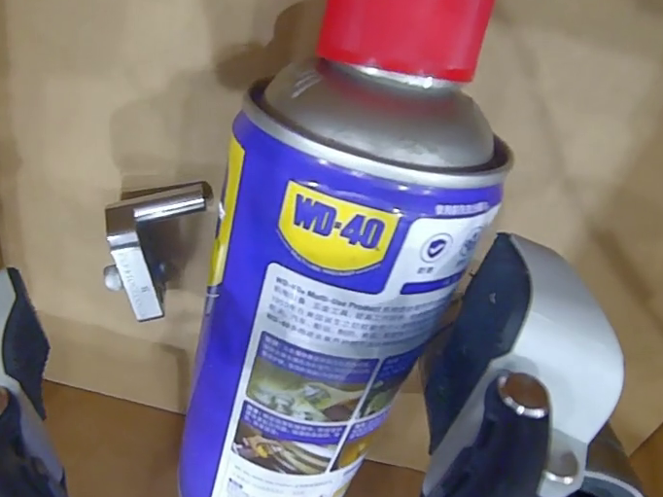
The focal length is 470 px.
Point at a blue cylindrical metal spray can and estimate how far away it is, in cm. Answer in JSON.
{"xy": [337, 296], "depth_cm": 9.5}
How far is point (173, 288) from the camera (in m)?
0.187
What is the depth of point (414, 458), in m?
0.215
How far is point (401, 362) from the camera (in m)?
0.109
